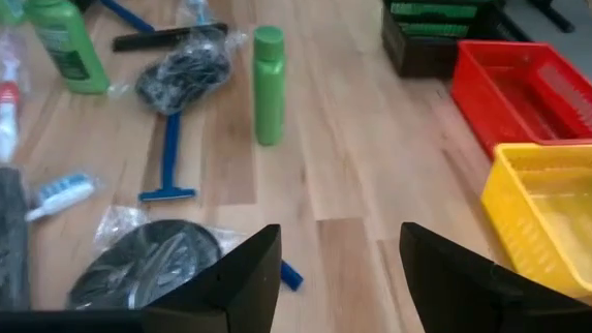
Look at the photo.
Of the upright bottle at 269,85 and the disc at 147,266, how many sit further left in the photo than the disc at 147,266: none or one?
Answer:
none
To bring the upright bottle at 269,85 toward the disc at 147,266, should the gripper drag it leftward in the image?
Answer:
yes
